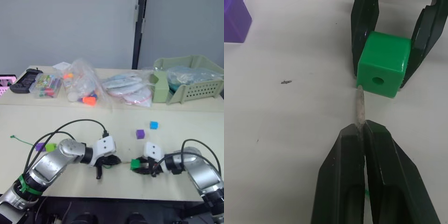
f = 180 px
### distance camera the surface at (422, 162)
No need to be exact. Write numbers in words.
four inches

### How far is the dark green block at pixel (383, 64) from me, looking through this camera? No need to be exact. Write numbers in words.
four inches

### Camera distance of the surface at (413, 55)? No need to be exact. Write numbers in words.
four inches

